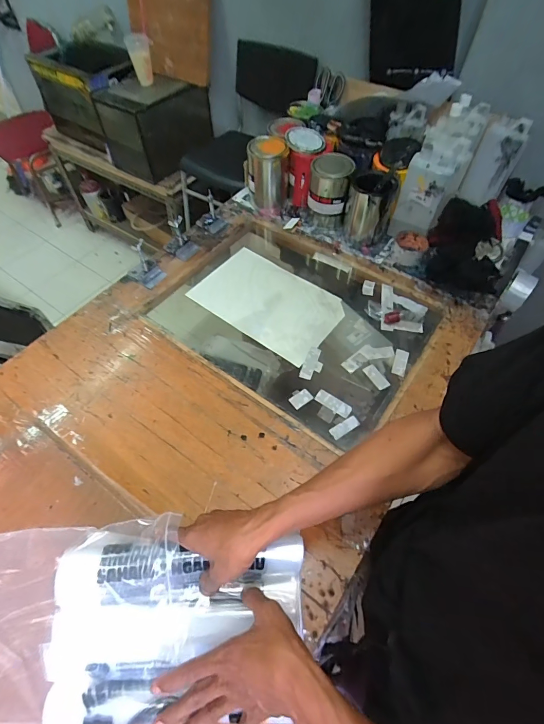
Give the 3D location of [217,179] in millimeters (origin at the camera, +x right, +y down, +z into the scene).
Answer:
(-182, -607, 1207)

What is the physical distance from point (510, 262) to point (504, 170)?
0.257 meters

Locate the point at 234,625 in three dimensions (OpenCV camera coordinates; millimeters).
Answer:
(-43, 303, 419)

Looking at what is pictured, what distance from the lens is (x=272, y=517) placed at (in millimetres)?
402

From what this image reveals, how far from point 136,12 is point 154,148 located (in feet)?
1.308

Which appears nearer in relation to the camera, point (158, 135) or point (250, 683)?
point (250, 683)

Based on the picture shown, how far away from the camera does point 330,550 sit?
21.38 inches

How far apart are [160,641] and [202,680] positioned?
7.0 cm

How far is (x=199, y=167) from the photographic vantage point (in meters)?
1.205

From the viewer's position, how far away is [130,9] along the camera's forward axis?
122.6cm

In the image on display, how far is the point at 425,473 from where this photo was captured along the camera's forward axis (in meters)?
0.410

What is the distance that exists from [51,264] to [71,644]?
195.1cm

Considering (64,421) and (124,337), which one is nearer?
(64,421)

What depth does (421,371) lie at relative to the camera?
2.349 ft

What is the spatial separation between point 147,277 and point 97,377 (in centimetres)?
27.5

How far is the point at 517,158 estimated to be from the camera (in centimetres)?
89.8

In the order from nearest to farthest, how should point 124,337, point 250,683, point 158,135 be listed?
point 250,683
point 124,337
point 158,135

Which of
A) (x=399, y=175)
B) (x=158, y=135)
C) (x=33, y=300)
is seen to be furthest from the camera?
(x=33, y=300)

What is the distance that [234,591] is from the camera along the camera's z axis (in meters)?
0.450

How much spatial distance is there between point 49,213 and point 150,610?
2269mm

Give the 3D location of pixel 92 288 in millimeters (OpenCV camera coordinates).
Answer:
(-929, -379, 1880)

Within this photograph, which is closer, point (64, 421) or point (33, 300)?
point (64, 421)

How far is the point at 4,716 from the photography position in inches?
16.75
